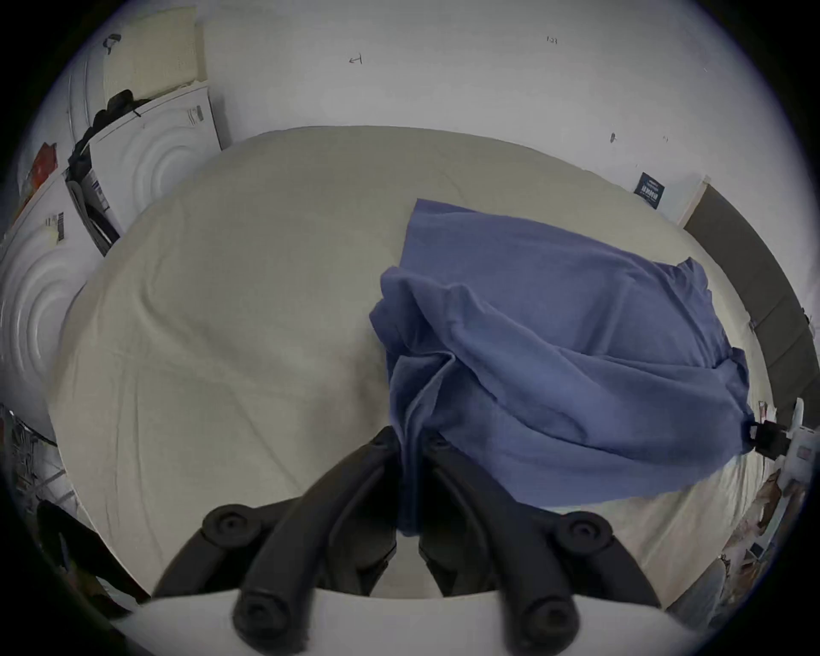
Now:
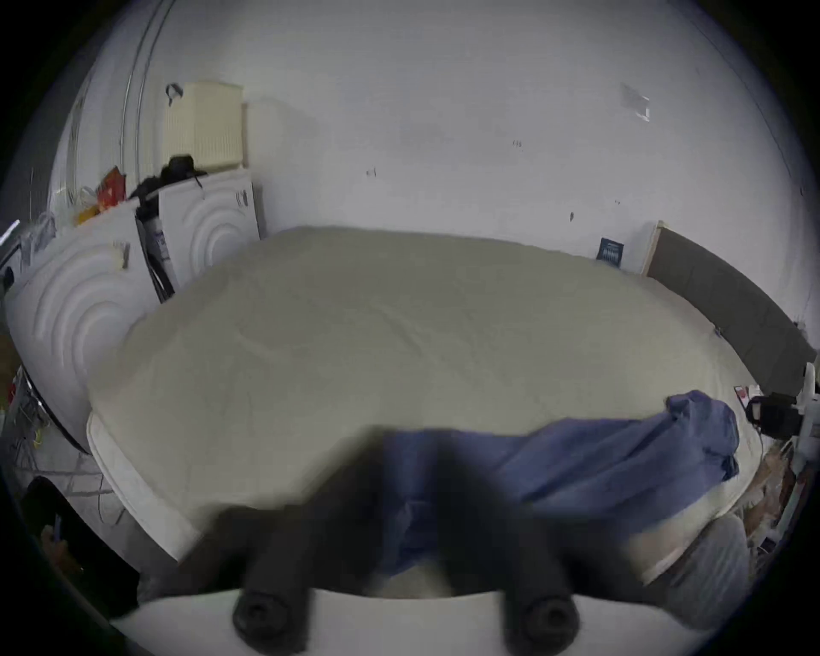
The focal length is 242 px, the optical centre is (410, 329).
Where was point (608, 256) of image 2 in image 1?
[646, 193]
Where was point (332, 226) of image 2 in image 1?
[307, 128]
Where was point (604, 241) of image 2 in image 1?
[644, 176]
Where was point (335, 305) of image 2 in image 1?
[264, 226]
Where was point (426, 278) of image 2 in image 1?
[419, 179]
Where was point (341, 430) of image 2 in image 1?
[234, 496]
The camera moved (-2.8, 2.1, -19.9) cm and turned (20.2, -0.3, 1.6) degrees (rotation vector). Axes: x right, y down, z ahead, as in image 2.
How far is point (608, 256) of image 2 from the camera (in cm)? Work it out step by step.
In image 1: (646, 193)
Lens distortion: too large to triangulate
Depth by eye ≈ 99.7 cm
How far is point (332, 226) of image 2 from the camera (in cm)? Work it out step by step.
In image 1: (307, 128)
Lens distortion: too large to triangulate
Depth by eye ≈ 110.1 cm
